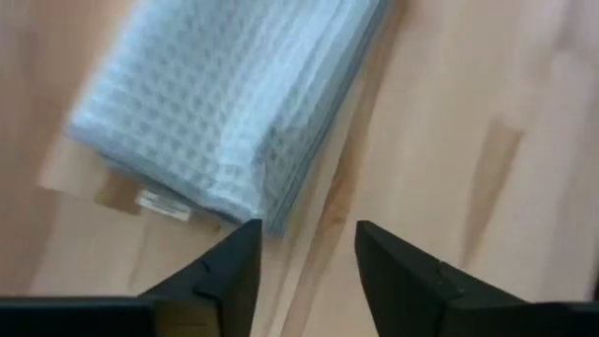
**Question:** From the wrist camera view, how far is the towel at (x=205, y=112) from the fingertips? Round it. Use a full sentence.
**Answer:** Measured at the fingertips, my distance to the towel is 8 cm.

**Question:** In which lateral direction, left or right, does the small white tag sit relative to the gripper? Use a full sentence.
**Answer:** To line up with the small white tag, the gripper must shift left.

**Question:** What forward distance along the approach axis separates the fingertips from the small white tag? Round it. Use a full sentence.
**Answer:** Counting only the direction the gripper points, the small white tag is ahead of the jaw tips by 4 cm.

